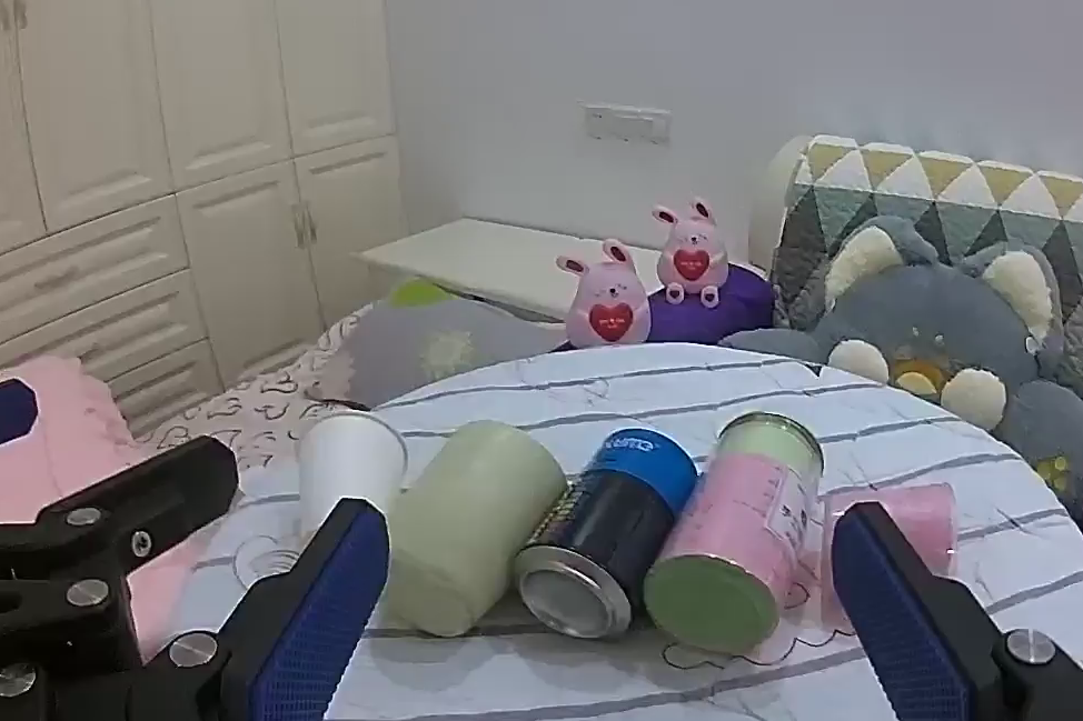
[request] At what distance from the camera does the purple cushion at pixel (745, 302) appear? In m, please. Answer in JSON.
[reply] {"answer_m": 1.105}
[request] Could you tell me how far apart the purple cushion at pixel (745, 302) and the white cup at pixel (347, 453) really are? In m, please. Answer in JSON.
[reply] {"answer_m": 0.830}
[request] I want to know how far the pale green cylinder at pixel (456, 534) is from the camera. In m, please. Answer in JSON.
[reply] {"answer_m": 0.317}
